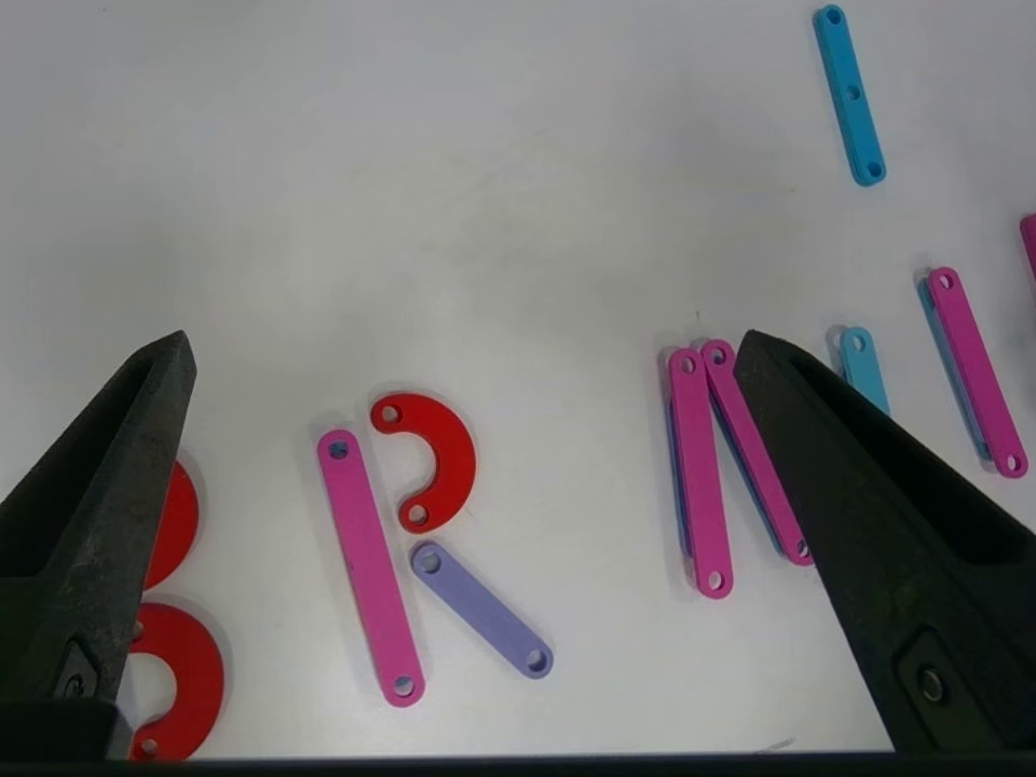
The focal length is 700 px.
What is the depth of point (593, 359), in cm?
37.1
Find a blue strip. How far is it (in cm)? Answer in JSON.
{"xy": [857, 125], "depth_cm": 42.1}
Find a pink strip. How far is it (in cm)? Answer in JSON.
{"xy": [339, 449], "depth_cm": 33.5}
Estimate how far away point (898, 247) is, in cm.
42.1
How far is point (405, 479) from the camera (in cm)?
34.3
